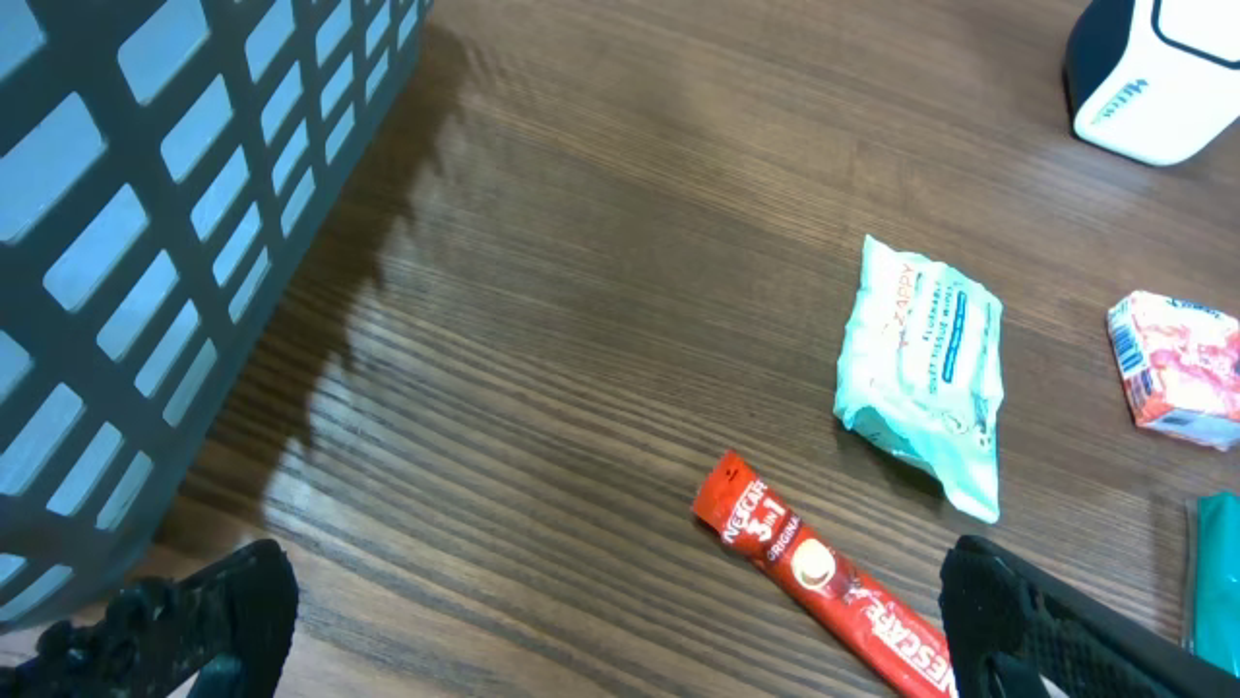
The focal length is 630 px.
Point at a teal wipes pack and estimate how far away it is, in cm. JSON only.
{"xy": [919, 390], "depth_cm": 26.7}
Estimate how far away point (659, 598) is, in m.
0.23
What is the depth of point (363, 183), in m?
0.29
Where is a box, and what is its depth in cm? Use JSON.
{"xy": [1173, 336], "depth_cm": 31.6}
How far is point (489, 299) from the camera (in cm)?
27.6
